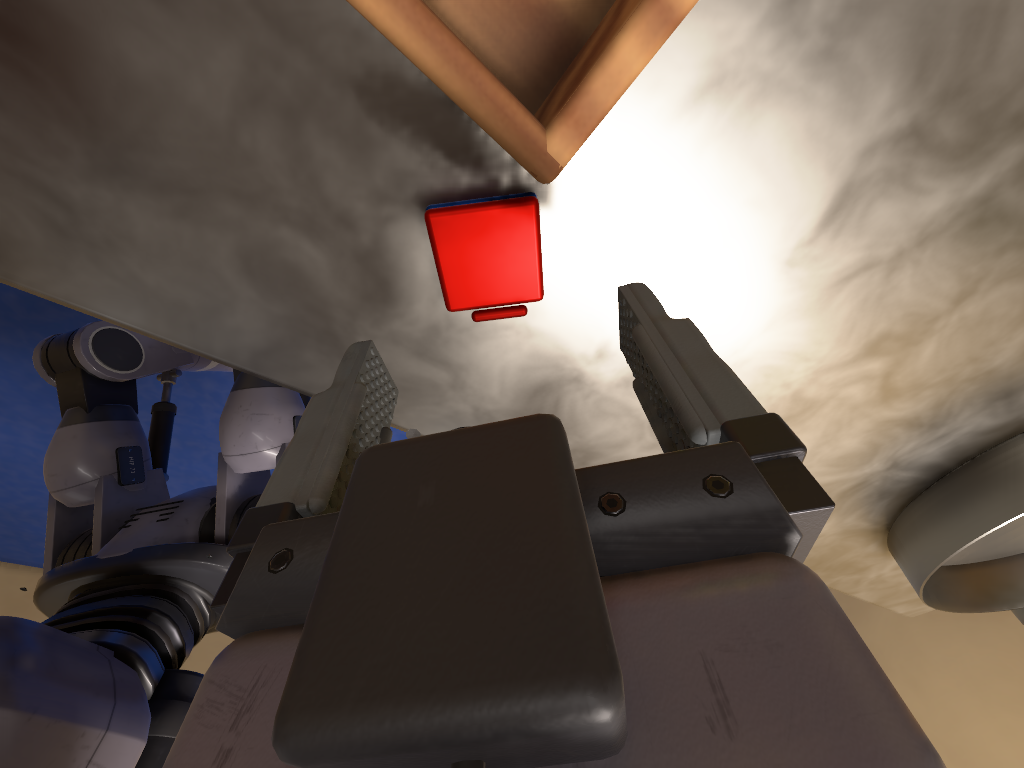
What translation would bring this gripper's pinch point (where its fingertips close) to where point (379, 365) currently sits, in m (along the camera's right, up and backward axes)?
(-0.047, -0.009, 0.003)

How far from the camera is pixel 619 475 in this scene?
0.071 m

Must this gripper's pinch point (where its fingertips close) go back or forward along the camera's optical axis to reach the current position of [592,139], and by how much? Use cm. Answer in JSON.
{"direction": "forward", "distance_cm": 3.8}

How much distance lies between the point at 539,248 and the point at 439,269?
0.057m

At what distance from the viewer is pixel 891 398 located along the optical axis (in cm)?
32.7

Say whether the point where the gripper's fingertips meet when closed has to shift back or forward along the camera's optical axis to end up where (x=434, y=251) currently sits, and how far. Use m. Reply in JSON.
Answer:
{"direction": "forward", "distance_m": 0.055}

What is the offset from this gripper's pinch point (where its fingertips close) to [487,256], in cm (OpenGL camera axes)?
(-0.8, 5.3, -5.8)

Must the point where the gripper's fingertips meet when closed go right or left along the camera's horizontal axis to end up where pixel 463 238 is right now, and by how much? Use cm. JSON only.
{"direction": "left", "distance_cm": 2.1}

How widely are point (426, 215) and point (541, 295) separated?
7.7 centimetres

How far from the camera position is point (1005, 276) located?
260mm

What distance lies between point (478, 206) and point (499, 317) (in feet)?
0.203

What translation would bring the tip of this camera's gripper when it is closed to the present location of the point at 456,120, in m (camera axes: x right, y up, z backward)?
(-0.021, 0.109, -0.030)

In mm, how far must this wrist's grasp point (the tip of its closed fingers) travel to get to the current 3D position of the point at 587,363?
140

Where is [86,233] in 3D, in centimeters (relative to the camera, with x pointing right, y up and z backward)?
(-22.6, 8.0, -20.8)

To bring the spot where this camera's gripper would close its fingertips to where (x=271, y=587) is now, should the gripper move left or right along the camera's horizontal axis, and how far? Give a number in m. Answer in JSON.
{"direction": "left", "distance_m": 0.037}

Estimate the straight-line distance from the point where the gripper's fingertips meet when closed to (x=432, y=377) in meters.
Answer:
0.136

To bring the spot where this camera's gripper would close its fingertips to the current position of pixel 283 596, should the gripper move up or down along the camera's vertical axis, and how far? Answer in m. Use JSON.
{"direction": "down", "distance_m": 0.053}

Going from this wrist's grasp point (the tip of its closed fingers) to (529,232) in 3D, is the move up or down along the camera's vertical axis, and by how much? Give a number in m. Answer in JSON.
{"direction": "up", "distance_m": 0.064}

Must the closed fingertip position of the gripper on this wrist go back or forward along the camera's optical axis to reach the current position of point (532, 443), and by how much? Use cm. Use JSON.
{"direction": "back", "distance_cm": 10.5}

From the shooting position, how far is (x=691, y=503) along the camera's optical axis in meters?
0.064
